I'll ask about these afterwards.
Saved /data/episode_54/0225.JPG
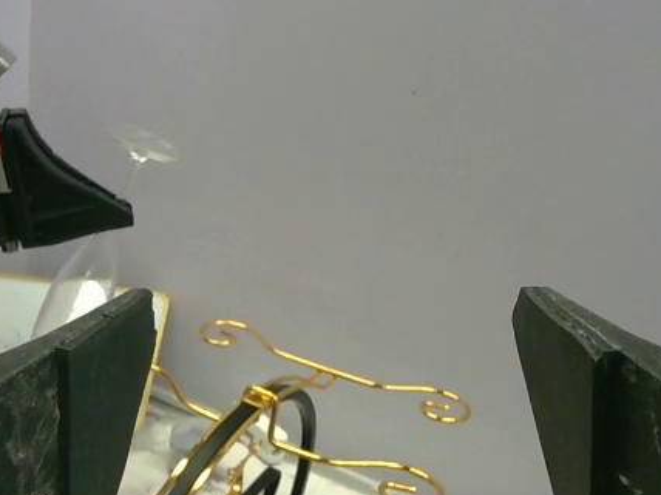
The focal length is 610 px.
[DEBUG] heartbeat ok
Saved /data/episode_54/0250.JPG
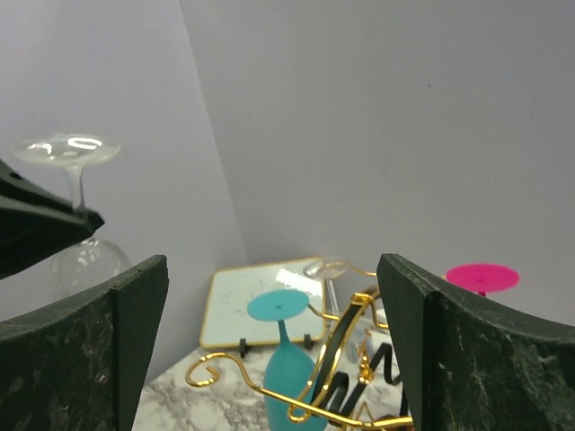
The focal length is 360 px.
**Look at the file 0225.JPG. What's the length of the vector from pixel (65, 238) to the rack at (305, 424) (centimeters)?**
approximately 24.7 cm

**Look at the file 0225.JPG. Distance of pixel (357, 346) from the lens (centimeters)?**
approximately 78.4 cm

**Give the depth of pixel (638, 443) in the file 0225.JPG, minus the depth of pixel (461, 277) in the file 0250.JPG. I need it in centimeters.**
-32.5 cm

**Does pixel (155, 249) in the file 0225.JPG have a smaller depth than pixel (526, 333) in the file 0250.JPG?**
no

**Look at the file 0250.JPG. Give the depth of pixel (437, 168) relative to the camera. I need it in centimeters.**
approximately 63.3 cm

